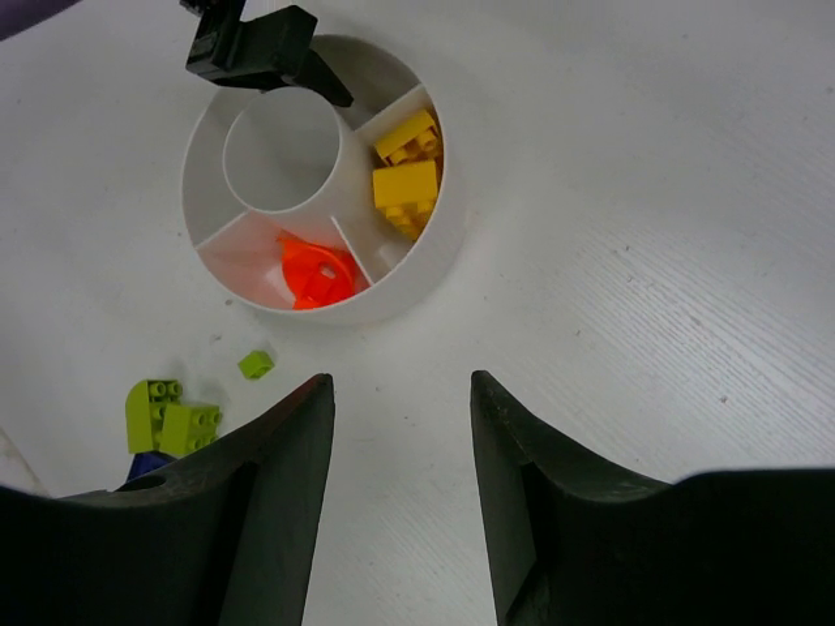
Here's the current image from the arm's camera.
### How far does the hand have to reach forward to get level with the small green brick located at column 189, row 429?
Estimated 3.0 inches.

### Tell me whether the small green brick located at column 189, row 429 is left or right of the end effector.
Looks like left.

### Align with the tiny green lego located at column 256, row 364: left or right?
From what I can see, left.

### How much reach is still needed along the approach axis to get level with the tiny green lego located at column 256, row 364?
That'd be 4.5 inches.

